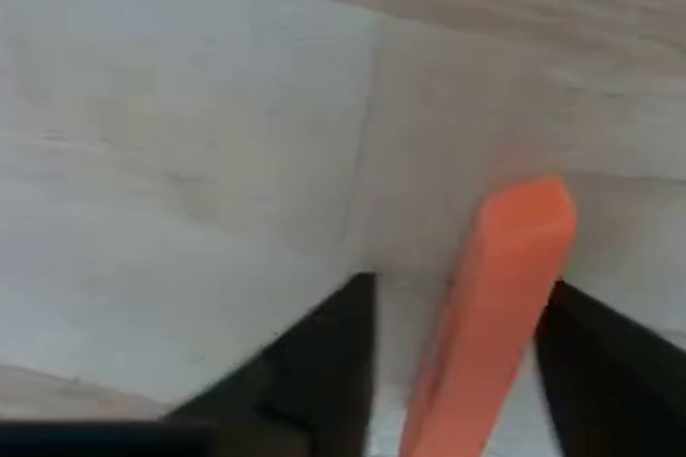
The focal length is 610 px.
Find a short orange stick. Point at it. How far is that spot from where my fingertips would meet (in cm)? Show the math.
Where the fingertips would meet: pixel (456, 297), depth ≈ 10.9 cm
Short orange stick: pixel (482, 332), depth ≈ 9.4 cm
Forward = object depth − fingertip depth = 9.4 − 10.9 = -1.5 cm
Right of the fingertips ≈ 0.3 cm
Down from the fingertips ≈ 0.3 cm
Total distance = √(forward² + right² + down²) = √((-1.5)² + 0.3² + 0.3²) = 1.6 cm
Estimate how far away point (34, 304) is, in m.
0.12
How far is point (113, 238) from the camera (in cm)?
11.5
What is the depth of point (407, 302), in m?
0.11
